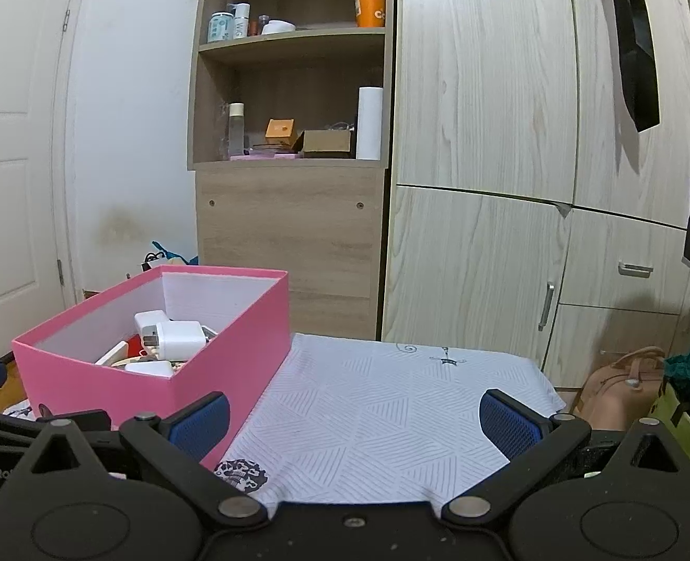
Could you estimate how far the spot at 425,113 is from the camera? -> 0.732 meters
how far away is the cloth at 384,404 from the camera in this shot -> 0.414 meters
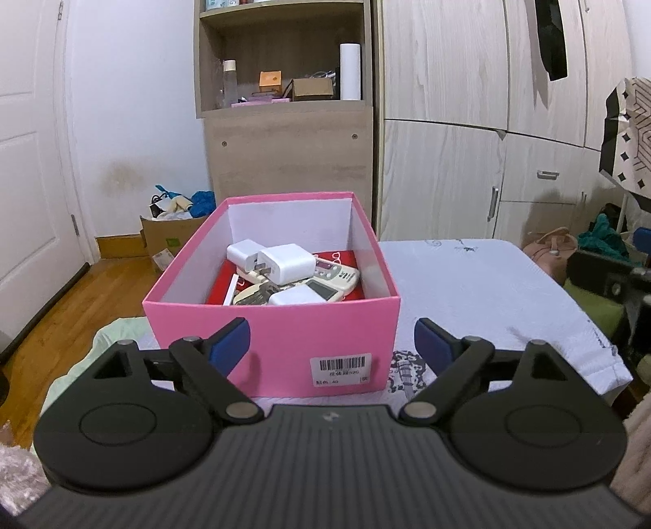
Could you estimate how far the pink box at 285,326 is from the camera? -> 0.218 meters
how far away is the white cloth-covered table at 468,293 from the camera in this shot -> 0.409 meters
